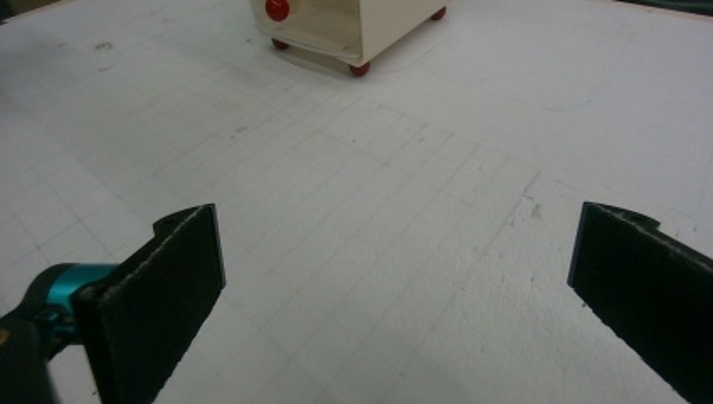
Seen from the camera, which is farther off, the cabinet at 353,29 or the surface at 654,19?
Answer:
the surface at 654,19
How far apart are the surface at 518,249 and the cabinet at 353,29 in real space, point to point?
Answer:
roughly 201 mm
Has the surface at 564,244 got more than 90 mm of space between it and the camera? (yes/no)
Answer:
yes
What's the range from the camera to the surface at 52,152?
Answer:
roughly 261 mm
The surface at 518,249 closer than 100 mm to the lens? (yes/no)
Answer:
no
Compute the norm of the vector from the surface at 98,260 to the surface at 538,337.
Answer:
roughly 220 mm
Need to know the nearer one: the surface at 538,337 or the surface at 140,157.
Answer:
the surface at 538,337
